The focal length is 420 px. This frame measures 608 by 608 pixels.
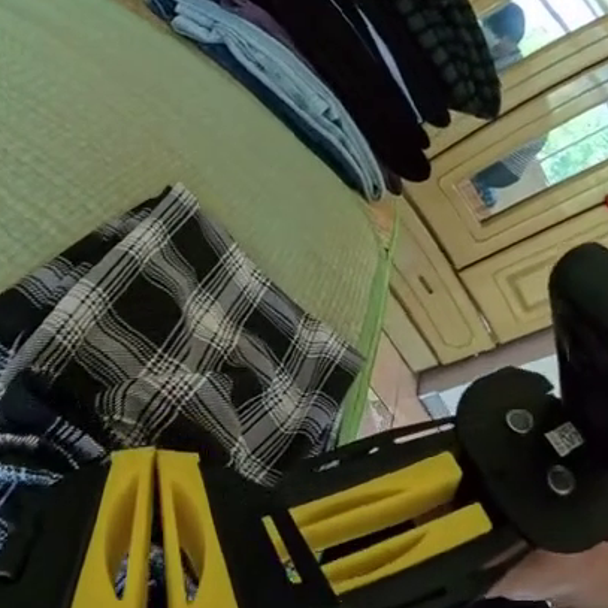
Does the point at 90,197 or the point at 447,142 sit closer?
the point at 90,197

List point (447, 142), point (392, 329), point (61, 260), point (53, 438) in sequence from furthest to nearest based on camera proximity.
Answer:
point (392, 329) → point (447, 142) → point (61, 260) → point (53, 438)

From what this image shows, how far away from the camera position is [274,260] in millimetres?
458

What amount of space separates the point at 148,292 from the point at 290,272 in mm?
193

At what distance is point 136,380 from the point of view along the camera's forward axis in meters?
0.26

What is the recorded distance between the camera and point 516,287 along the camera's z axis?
1921 mm

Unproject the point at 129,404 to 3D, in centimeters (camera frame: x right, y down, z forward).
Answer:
(-10.7, 5.8, 24.1)

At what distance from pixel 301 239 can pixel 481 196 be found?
1455 millimetres

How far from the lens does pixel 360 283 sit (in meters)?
0.58

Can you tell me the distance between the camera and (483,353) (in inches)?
86.06

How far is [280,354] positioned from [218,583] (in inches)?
12.29

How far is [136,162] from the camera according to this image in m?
0.39

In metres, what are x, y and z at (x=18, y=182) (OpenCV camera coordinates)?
(-0.200, -0.109, 0.278)

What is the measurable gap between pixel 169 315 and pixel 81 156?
0.17m

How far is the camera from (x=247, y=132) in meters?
0.59

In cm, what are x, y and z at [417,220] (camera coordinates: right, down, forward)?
(48.9, -37.2, 188.7)

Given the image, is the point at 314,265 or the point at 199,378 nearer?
the point at 199,378

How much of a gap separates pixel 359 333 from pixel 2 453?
0.41 m

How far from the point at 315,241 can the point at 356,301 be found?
3.40 inches

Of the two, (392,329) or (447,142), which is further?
(392,329)

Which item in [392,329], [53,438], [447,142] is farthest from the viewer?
[392,329]

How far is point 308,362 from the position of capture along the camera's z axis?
0.40 metres

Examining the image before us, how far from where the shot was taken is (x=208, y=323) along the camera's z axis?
0.34m
